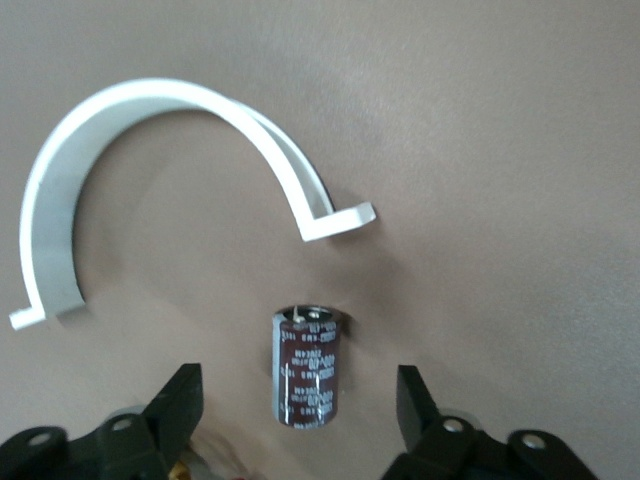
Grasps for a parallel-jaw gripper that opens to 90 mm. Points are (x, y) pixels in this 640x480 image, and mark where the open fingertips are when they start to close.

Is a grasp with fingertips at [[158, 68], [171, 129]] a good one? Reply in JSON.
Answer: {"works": true}

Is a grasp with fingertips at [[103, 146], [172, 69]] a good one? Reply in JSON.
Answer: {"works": false, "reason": "finger_hits_object"}

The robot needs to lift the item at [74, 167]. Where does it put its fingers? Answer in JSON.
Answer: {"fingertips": [[123, 79], [142, 140]]}

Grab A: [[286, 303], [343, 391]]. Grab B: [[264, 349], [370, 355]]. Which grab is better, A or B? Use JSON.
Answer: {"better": "B", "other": "finger_hits_object"}

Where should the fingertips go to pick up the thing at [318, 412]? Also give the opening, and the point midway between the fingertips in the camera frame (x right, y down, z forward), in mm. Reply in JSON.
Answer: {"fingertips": [[265, 352], [368, 362]], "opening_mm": 50, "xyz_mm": [-4, 53, 181]}

